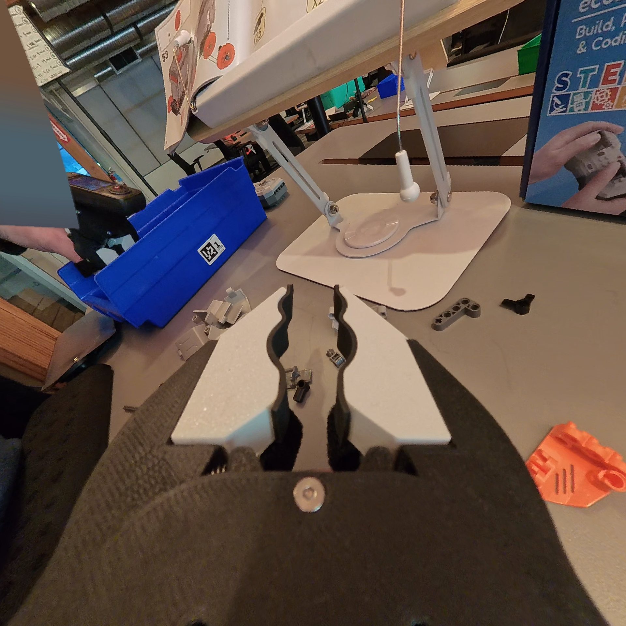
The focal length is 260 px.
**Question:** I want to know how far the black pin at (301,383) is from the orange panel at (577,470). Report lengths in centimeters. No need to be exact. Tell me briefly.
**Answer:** The distance from the black pin at (301,383) to the orange panel at (577,470) is 15 centimeters.

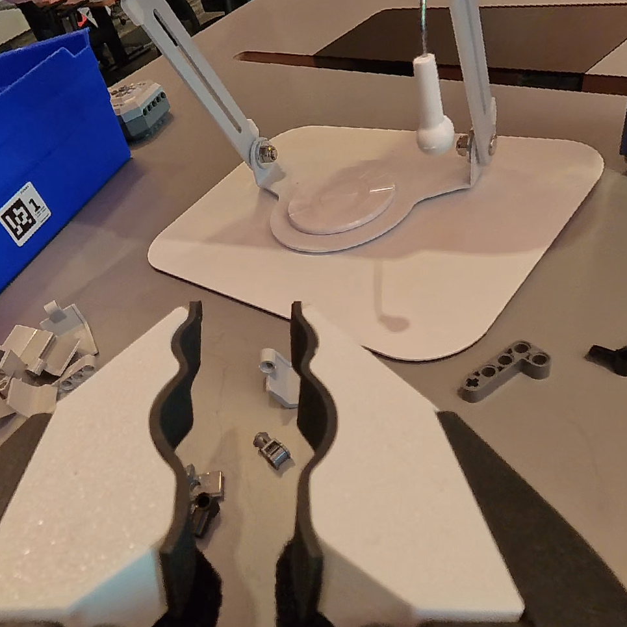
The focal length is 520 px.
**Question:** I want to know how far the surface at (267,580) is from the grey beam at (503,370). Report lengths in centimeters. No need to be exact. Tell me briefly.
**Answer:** The distance from the surface at (267,580) to the grey beam at (503,370) is 11 centimeters.

